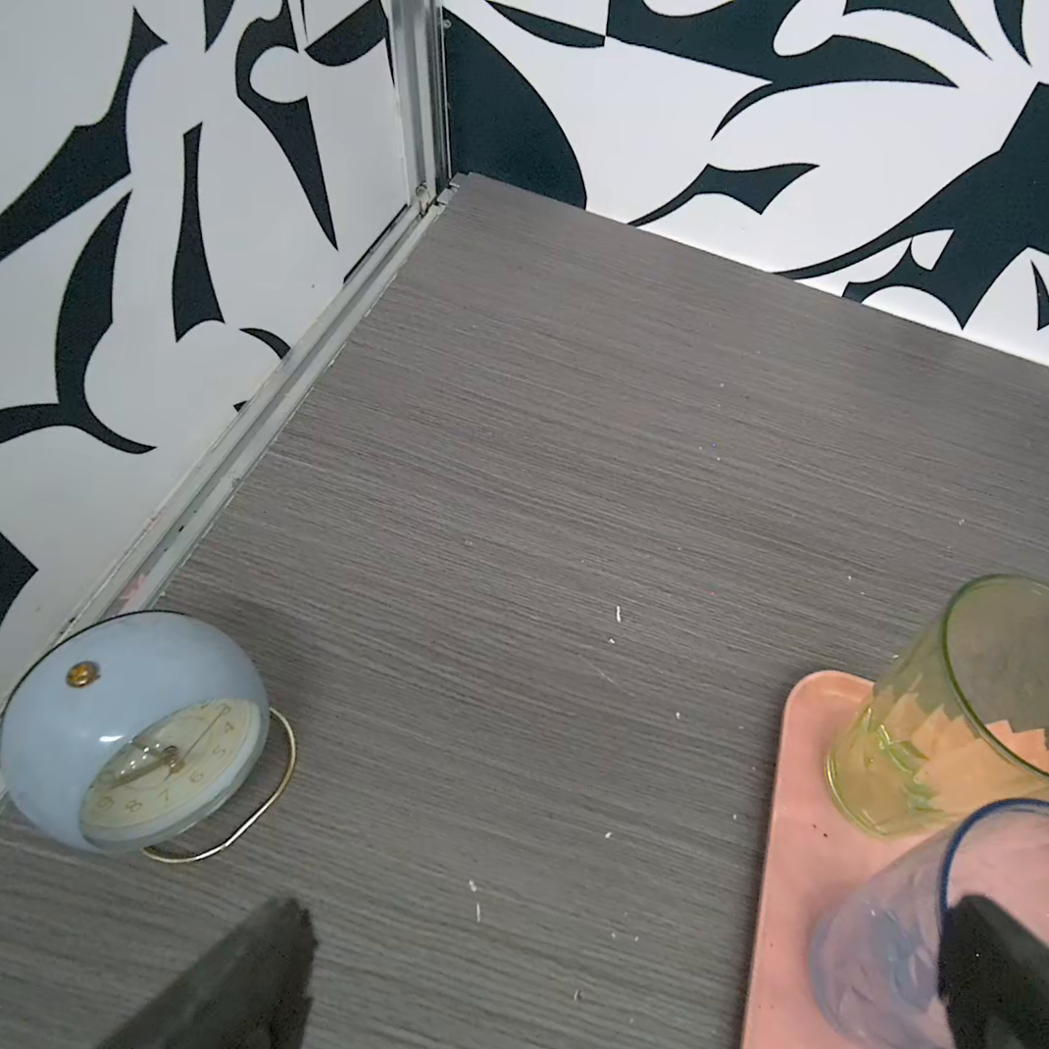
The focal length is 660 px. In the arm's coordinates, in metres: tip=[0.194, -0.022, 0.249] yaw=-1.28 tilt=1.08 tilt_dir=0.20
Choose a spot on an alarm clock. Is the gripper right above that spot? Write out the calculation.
Alarm clock: pixel (134, 724)
Going straight down, the gripper lands at: (521, 1022)
Error right in the picture ≈ -0.153 m
Error up in the picture ≈ 0.084 m
Picture right, in the arm's axes = (cos(yaw), sin(yaw)) = (cos(-1.28), sin(-1.28)) = (0.287, -0.958)
Picture up, in the arm's axes = (-sin(yaw), cos(yaw)) = (0.958, 0.287)
Move = error right × picture right + error up × picture up = -0.153 × (0.287, -0.958) + 0.084 × (0.958, 0.287) = (0.037, 0.171) m
New position = tip + move = (0.194, -0.022) + (0.037, 0.171) = (0.231, 0.149) m
Distance to move = √(0.037² + 0.171²) = 0.175 m
Lined up (within 0.02 m)? 0.175 ≥ 0.02, so no
